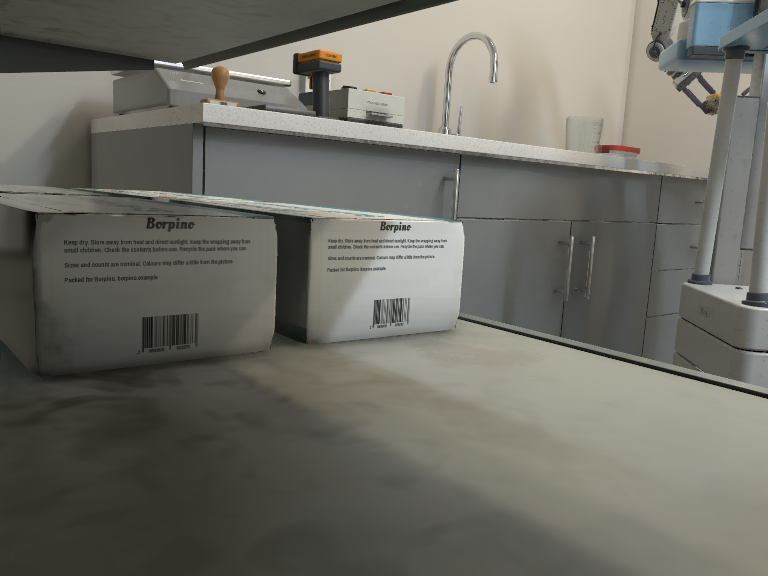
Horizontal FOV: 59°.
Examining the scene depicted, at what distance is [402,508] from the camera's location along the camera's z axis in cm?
19.0

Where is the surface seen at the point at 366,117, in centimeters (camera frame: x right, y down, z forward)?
(-4.1, -40.3, 159.4)

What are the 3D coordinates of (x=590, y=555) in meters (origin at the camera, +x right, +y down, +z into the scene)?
(0.052, 0.068, 0.171)

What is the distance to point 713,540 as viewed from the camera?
7.16 inches

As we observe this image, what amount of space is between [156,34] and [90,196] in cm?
27.2

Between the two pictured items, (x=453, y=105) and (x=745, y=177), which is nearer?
(x=745, y=177)

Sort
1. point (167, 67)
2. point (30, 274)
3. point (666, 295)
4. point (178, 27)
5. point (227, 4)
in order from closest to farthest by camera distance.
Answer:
point (30, 274), point (227, 4), point (178, 27), point (167, 67), point (666, 295)

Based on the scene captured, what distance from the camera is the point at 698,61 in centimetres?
165.9

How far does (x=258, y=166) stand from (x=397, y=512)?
107.1cm

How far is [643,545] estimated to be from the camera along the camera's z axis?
6.97 inches

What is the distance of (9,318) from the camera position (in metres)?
0.33

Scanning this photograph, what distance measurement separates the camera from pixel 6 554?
0.16 metres

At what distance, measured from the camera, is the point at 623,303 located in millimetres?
2002

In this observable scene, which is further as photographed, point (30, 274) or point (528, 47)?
point (528, 47)

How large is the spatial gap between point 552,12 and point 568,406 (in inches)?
98.23

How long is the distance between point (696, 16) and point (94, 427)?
1.72m

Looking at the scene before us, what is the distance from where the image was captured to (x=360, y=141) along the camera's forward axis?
133.5 cm

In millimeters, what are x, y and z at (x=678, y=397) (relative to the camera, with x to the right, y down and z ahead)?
(138, 51, 316)

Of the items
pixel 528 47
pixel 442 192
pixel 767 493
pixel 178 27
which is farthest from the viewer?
pixel 528 47

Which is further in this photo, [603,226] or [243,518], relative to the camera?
[603,226]

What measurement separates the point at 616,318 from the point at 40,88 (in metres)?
1.62

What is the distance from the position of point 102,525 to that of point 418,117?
208.7 cm

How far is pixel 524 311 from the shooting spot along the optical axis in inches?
67.69
